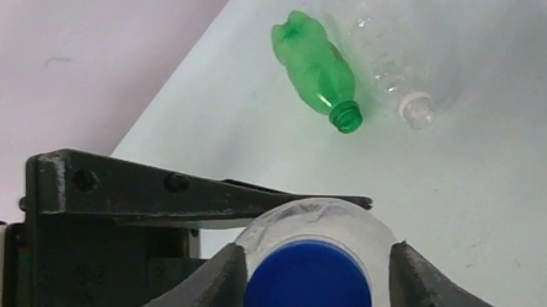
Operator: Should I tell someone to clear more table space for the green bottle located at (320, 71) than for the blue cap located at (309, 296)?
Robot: yes
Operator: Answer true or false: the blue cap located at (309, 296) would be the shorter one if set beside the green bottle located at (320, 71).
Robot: true
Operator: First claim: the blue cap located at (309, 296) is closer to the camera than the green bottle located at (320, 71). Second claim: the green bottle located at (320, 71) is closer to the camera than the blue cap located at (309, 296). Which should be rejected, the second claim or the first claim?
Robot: the second claim
